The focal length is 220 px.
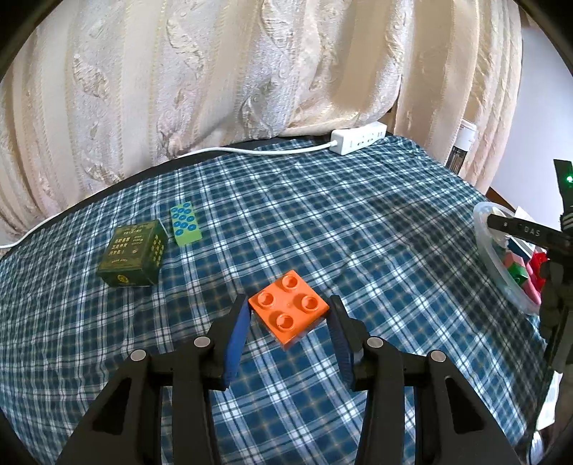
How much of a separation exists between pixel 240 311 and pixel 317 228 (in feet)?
0.555

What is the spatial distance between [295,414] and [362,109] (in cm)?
44.9

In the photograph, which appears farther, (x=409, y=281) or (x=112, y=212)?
(x=112, y=212)

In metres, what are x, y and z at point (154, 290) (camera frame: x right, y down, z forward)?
(-0.130, 0.048, 0.184)

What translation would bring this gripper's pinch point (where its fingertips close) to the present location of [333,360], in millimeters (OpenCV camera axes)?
(35, 56, 19)

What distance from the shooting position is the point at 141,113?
0.265 metres

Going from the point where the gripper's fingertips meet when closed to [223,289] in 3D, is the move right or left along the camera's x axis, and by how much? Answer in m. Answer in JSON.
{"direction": "left", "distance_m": 0.058}

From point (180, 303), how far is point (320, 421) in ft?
0.499

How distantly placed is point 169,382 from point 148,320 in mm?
133

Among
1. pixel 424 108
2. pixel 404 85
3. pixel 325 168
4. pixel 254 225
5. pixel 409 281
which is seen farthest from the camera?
pixel 424 108

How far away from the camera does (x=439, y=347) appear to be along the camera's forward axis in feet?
0.486

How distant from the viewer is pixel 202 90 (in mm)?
286

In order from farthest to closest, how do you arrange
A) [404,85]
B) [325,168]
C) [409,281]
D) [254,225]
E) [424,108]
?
[424,108] → [404,85] → [325,168] → [254,225] → [409,281]

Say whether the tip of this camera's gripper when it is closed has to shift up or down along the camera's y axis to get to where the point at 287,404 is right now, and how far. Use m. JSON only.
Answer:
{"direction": "down", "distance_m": 0.080}

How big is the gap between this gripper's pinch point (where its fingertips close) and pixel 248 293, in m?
0.069

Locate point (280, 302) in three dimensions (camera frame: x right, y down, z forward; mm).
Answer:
(-3, 30, 107)

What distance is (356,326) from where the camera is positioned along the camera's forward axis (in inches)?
3.32

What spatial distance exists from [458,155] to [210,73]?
2.452ft

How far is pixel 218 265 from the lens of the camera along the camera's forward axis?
0.210 metres

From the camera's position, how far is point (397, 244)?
23.3 centimetres

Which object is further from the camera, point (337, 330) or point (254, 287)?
point (254, 287)

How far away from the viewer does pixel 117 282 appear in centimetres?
17.3

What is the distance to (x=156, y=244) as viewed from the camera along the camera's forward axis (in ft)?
0.640

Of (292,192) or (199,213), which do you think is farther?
(292,192)

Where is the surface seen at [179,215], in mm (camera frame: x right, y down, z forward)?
(-128, -33, 239)

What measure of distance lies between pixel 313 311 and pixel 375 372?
46 mm

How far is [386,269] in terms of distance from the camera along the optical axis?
0.207 meters
